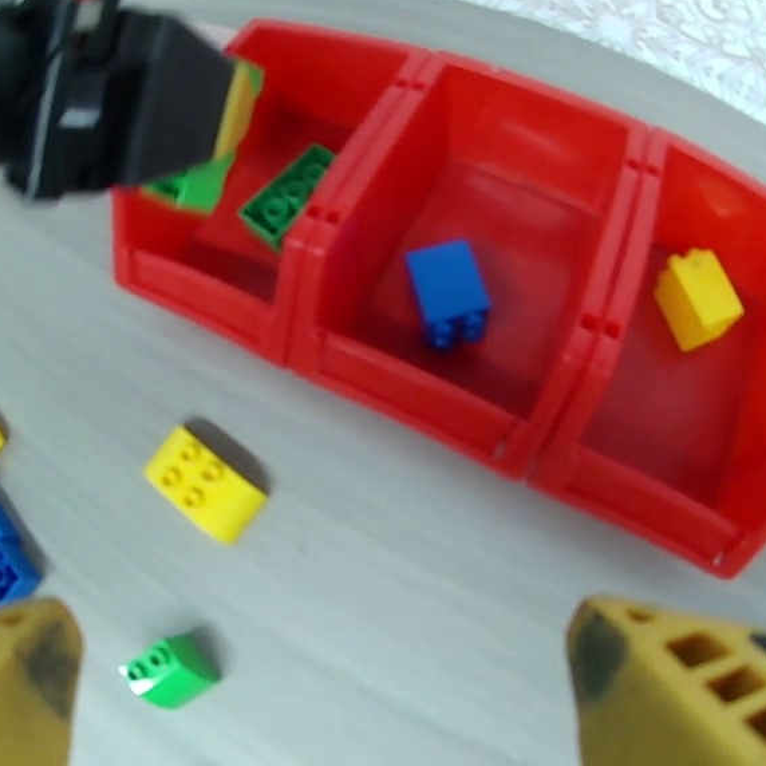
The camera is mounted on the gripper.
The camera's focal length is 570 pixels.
Judging by the photo, is the blue brick located at (443, 272) more to the left or more to the right than the yellow brick located at (188, 473)?
Answer:
right
From the camera's view, to reach the small green square plastic brick located at (173, 671), which way must the blue brick located at (443, 272) travel horizontally?
Answer:
left
If someone slid the blue brick located at (443, 272) over to the small green square plastic brick located at (173, 671), would it travel up or down in the frame?
Answer:
down
Would a 20 centimeters advance along the gripper axis move the fingertips beyond the level of the small green square plastic brick located at (173, 671)?
Answer:
yes
